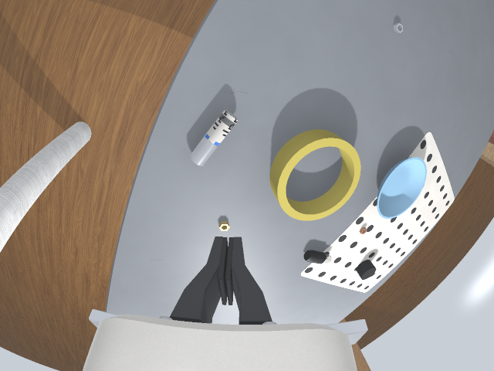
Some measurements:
For a straight-on approach to the plug, shift the end effector 4 inches to the right and 6 inches down.
The Euclidean distance from the gripper fingertips to the nut at (363, 230) is 10 inches.
Projected onto the approach axis, the distance from the fingertips to the bowl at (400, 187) comes to 6 inches.
